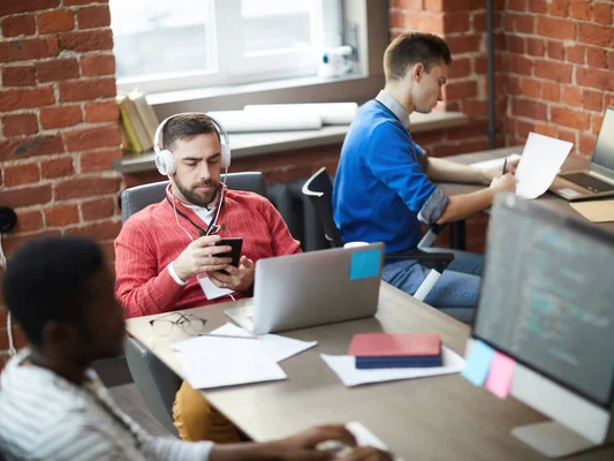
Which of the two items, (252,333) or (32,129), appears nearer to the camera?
(252,333)

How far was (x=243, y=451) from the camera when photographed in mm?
1960

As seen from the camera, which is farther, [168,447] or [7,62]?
[7,62]

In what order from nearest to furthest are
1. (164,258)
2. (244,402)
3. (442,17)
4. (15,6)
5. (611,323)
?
(611,323) → (244,402) → (164,258) → (15,6) → (442,17)

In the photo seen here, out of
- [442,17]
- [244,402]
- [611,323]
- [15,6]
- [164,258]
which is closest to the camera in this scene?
[611,323]

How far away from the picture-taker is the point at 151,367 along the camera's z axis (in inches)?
110

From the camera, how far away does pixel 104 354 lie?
72.5 inches

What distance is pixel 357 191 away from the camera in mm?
3561

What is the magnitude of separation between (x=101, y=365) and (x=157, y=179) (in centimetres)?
76

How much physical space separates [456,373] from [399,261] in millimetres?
1225

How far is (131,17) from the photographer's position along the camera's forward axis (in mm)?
4392

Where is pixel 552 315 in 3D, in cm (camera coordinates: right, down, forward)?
(45, 15, 191)

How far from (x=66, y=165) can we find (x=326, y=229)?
3.66 ft

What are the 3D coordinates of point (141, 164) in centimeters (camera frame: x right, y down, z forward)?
(-63, -25, 398)

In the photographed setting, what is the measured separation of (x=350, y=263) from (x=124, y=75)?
7.40ft

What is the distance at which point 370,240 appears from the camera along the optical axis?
3593mm

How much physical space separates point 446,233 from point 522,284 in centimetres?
268

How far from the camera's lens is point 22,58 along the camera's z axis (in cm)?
378

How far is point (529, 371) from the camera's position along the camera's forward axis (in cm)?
199

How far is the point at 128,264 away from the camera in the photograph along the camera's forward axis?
2955mm

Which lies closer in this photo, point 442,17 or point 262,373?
point 262,373

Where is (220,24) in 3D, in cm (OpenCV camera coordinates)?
(-37, -88, 449)

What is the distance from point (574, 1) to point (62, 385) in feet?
9.74
